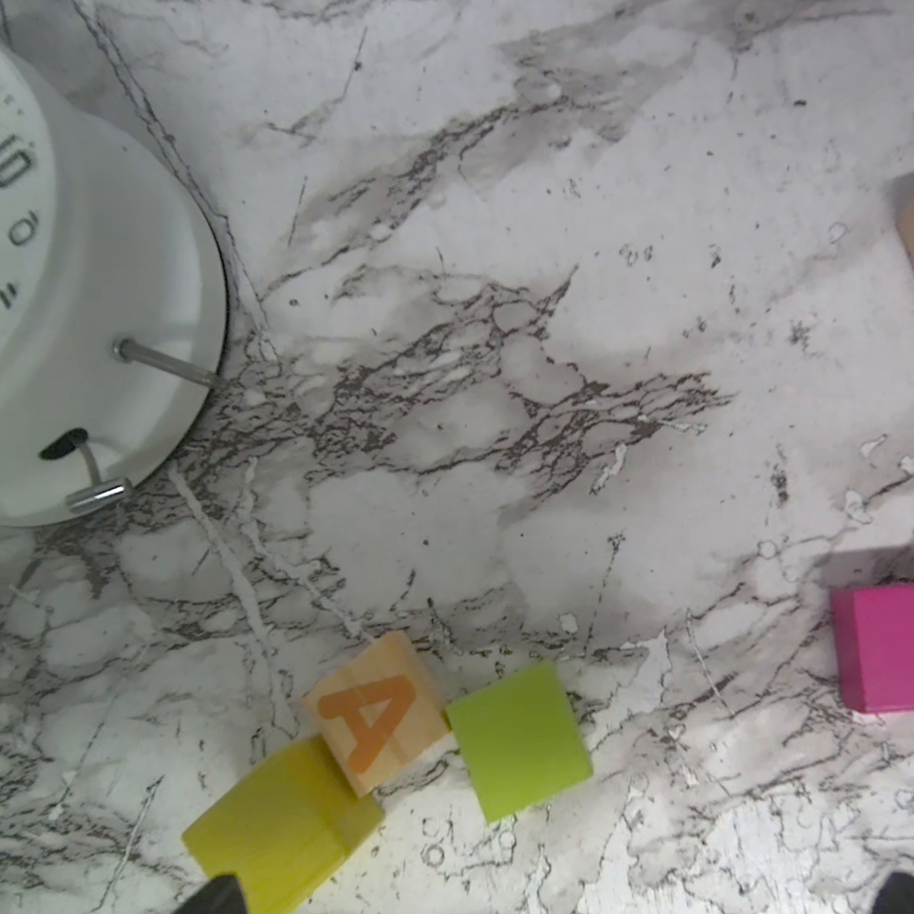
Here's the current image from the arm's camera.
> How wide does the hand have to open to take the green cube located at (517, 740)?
31 millimetres
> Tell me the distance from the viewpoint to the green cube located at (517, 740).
164 millimetres
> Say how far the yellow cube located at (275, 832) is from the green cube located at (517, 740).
61 millimetres
